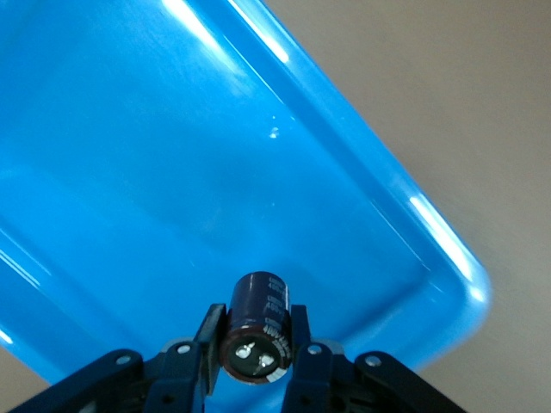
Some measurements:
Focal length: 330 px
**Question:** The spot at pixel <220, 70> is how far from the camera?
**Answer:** 19.3 centimetres from the camera.

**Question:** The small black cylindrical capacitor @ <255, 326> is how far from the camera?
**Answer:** 13.3 centimetres from the camera.

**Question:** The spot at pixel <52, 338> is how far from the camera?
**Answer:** 23.1 centimetres from the camera.

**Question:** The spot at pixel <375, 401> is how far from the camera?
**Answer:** 10.2 centimetres from the camera.

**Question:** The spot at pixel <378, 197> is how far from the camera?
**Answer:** 19.9 centimetres from the camera.

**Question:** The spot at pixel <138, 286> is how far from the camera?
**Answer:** 23.5 centimetres from the camera.

